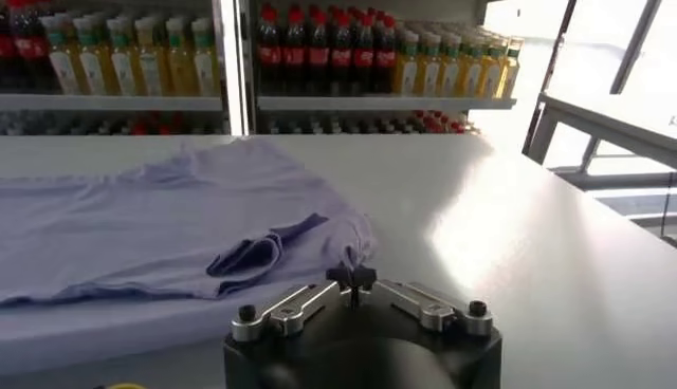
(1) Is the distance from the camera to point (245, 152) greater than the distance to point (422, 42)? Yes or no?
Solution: No.
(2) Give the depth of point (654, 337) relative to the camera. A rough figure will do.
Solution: About 11 inches.
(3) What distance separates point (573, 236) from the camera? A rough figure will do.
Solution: About 15 inches.
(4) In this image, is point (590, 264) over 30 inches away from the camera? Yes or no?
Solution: No.
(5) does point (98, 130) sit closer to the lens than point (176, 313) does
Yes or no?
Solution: No.
